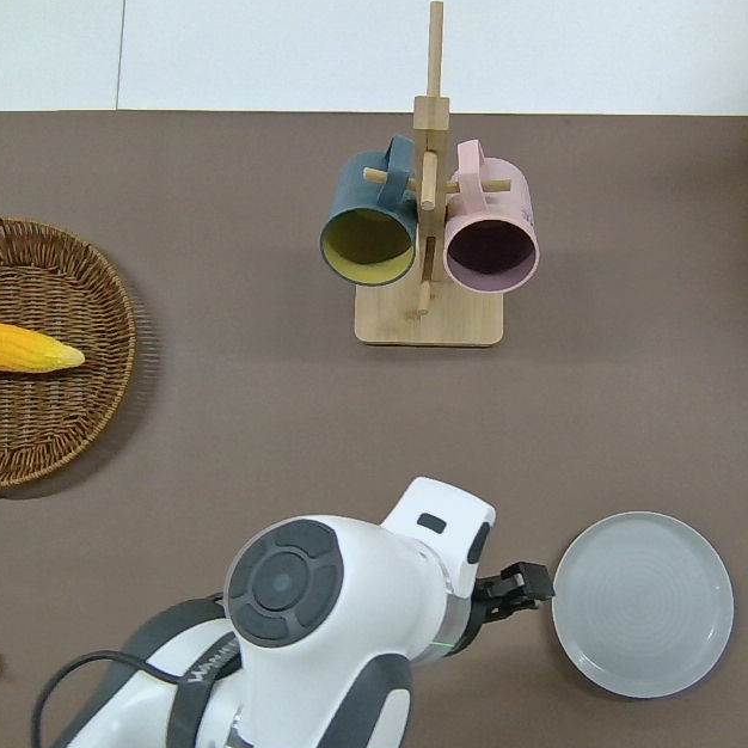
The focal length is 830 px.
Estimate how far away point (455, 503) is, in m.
0.58
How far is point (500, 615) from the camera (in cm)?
67.2
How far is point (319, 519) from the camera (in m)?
0.47
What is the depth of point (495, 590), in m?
0.65
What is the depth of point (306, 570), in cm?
43.8
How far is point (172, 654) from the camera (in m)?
0.49
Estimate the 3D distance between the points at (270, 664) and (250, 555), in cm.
6.0
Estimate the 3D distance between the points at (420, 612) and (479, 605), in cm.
11.6
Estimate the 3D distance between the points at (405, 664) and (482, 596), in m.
0.14
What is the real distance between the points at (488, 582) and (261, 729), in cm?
24.6
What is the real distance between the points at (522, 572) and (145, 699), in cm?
28.9
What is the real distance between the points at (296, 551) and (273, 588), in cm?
2.3
